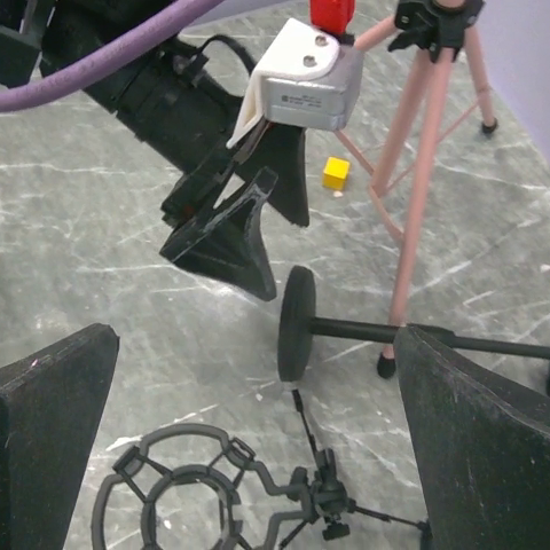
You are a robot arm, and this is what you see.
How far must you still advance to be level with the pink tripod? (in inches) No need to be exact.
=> 10 inches
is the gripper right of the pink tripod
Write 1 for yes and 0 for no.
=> 0
